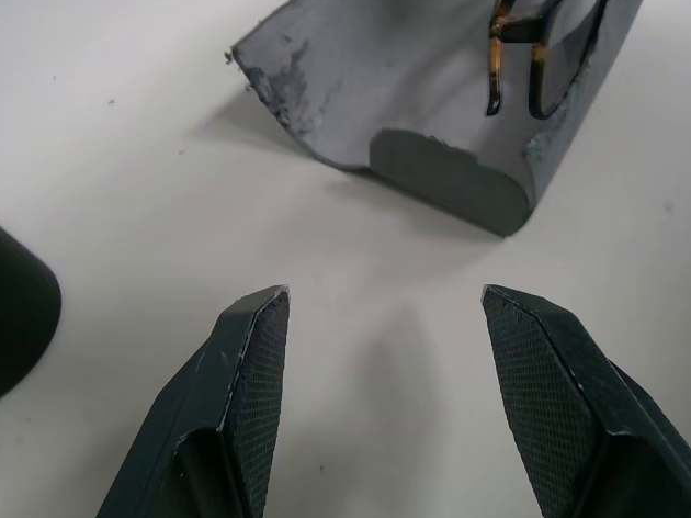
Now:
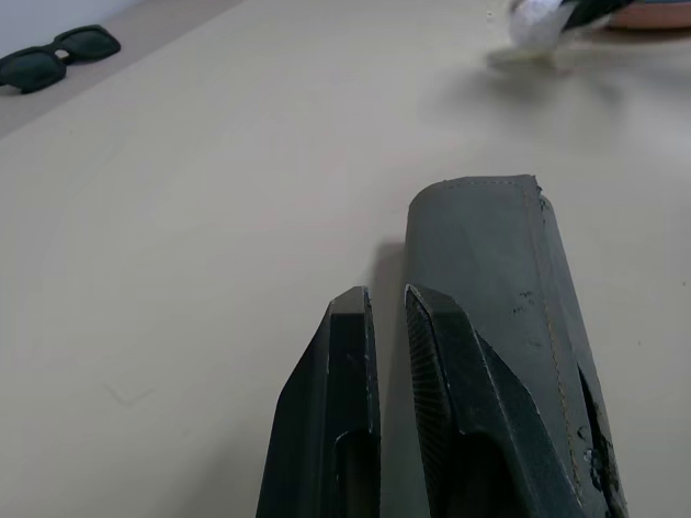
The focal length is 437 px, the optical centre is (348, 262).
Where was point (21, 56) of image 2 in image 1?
out of view
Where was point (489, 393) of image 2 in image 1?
on the gripper
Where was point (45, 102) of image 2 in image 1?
out of view
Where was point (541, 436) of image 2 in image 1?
on the gripper
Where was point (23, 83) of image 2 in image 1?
out of view
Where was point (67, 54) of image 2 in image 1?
out of view
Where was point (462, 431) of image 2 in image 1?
on the gripper
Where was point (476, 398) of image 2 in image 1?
on the gripper
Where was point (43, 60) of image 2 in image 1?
out of view
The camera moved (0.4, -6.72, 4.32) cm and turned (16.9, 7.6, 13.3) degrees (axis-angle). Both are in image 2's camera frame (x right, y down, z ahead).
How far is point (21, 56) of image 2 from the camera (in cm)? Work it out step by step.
Match in image 1: out of view, so can't triangulate
Depth ≈ 44.1 cm
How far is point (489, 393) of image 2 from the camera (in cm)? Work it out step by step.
Match in image 1: it moves with the camera, so can't triangulate
Depth ≈ 6.4 cm
